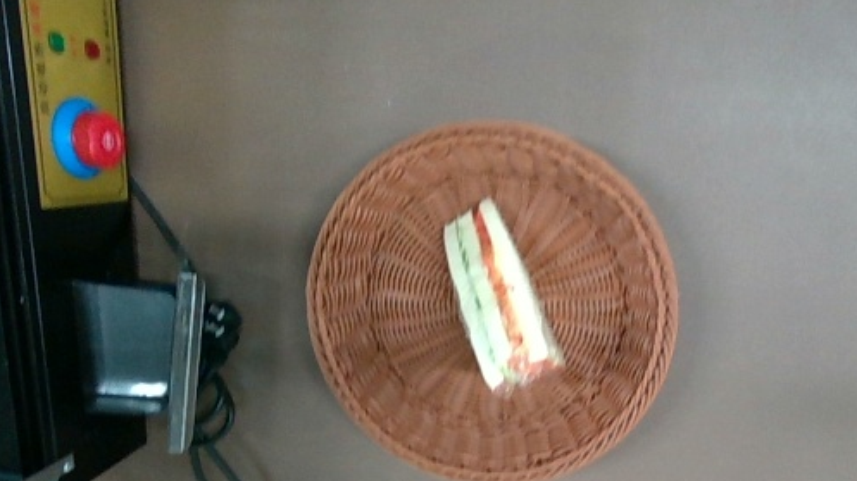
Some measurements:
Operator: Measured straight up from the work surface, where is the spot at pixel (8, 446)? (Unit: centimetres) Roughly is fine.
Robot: 14
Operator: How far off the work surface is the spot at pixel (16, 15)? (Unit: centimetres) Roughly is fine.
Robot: 13
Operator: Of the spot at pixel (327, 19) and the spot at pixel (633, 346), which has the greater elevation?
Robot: spot at pixel (633, 346)
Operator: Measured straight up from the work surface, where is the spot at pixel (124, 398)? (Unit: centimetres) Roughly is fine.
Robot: 7
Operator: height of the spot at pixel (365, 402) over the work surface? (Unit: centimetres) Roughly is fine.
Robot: 4
